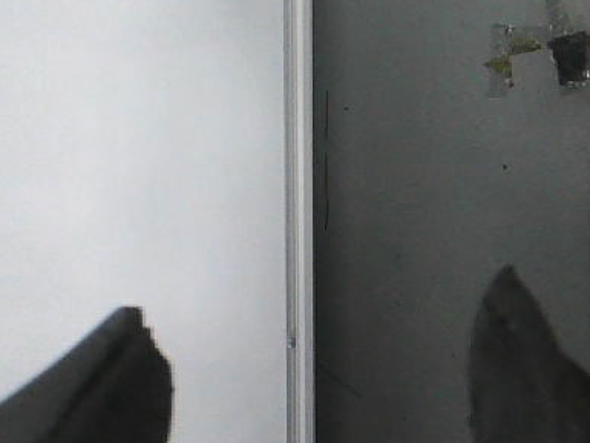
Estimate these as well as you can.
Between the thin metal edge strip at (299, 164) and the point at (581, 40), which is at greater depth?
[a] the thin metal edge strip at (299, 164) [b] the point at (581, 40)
b

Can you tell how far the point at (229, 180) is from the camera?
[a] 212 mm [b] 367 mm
b

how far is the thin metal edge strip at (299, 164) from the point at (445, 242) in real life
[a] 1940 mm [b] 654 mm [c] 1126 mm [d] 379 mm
b

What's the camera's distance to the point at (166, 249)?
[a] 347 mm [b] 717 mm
a

